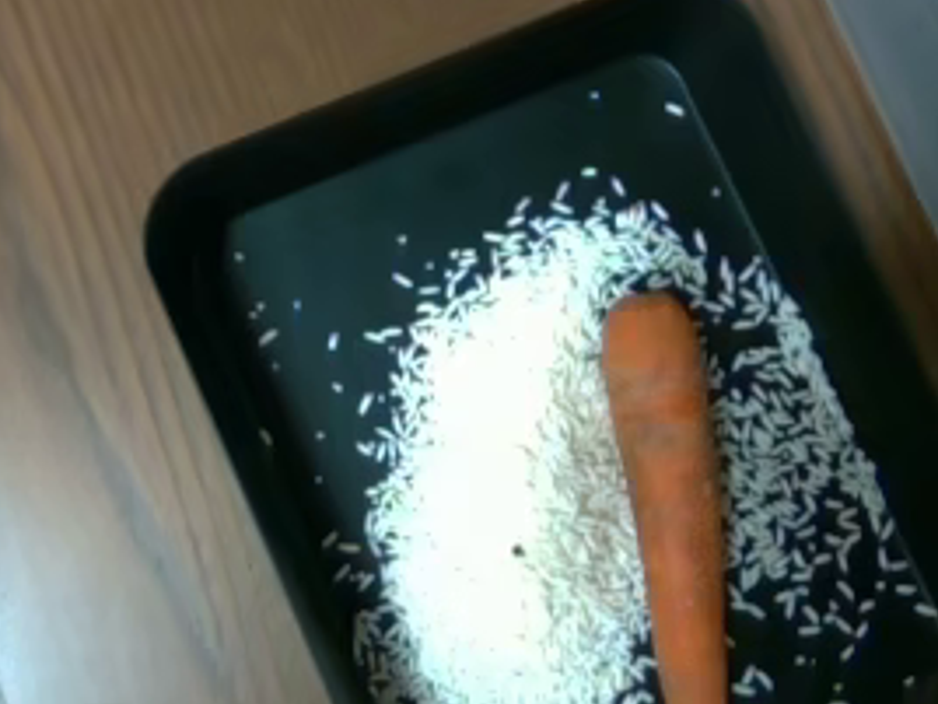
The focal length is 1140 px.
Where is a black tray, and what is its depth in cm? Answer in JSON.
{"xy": [369, 187], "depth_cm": 35.4}
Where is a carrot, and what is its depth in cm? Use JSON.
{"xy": [656, 366], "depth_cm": 32.5}
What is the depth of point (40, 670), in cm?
33.3
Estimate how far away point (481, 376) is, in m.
0.347
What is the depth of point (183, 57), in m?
0.359
